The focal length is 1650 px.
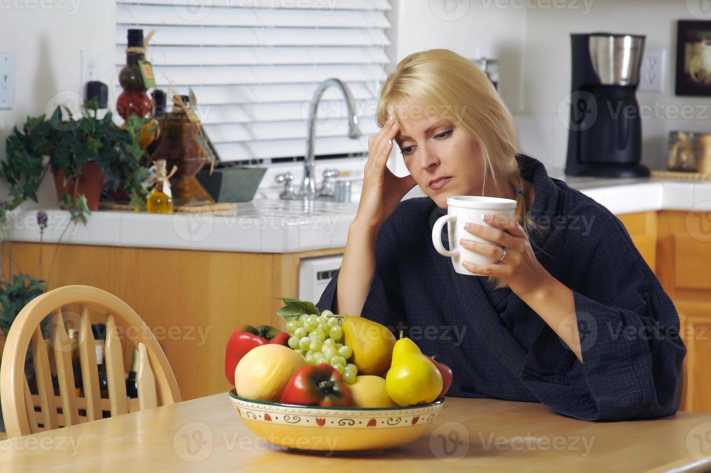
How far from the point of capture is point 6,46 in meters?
3.79

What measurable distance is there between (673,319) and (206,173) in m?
2.27

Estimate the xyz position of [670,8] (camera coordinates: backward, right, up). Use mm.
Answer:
(-6289, 1202, 869)

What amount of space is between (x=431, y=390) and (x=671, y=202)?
3786 mm

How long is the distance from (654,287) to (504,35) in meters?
4.46

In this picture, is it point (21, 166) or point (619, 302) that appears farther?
point (21, 166)

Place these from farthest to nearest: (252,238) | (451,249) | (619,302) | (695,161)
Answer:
(695,161) > (252,238) > (619,302) > (451,249)

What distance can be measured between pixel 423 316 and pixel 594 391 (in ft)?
1.64

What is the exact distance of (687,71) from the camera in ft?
20.5

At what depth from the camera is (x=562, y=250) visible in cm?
248

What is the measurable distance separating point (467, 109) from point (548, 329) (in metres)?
0.35

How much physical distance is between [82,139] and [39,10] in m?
0.35

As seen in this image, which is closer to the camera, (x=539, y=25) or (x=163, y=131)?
(x=163, y=131)

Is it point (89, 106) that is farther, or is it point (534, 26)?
point (534, 26)

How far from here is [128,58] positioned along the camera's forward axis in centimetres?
414

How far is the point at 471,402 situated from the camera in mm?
2306

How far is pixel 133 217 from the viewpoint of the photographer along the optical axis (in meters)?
3.79

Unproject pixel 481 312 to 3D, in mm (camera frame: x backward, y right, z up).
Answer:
(-2452, 188, -113)

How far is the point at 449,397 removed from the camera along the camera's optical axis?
2384mm

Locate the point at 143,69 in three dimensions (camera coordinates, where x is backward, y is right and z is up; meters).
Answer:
(-4.10, -0.53, 0.41)

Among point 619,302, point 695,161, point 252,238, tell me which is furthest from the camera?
point 695,161

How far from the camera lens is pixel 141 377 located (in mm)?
2390

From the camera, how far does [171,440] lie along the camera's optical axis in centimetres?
185
